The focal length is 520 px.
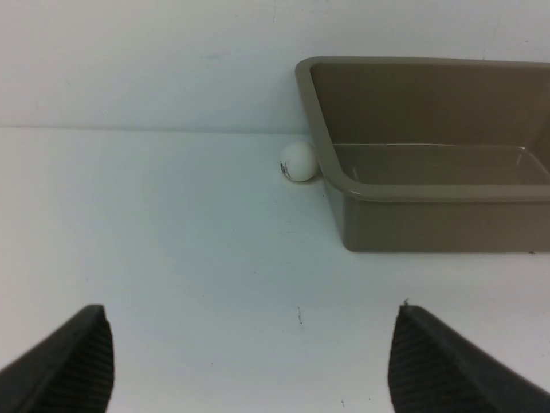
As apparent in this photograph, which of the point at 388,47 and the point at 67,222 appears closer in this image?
the point at 67,222

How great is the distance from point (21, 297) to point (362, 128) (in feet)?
1.251

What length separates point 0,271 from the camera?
1.321ft

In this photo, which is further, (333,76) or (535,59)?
(535,59)

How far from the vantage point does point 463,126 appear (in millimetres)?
596

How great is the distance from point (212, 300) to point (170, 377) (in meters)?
0.073

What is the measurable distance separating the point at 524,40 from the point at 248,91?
292 mm

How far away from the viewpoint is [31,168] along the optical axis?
506 mm

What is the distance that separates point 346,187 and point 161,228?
176 millimetres

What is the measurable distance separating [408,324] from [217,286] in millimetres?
314

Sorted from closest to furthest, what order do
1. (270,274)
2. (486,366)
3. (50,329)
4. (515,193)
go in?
1. (486,366)
2. (50,329)
3. (515,193)
4. (270,274)

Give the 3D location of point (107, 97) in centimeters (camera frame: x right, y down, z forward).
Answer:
(-17.9, -11.7, 54.9)

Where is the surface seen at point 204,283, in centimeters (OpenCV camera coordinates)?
(-5.7, 6.2, 41.5)

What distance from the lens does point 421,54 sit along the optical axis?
55.9 cm

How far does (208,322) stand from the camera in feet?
1.264

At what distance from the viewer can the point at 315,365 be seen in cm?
36.7

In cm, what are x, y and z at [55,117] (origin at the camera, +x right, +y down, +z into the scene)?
(-24.1, -9.7, 55.7)

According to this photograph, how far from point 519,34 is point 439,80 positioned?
0.301 feet

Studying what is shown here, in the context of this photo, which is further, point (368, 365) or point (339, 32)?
point (339, 32)

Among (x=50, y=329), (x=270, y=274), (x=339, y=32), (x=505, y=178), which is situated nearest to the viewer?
(x=50, y=329)

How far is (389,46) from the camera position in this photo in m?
0.549

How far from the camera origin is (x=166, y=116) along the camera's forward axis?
22.49 inches

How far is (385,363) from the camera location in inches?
14.74
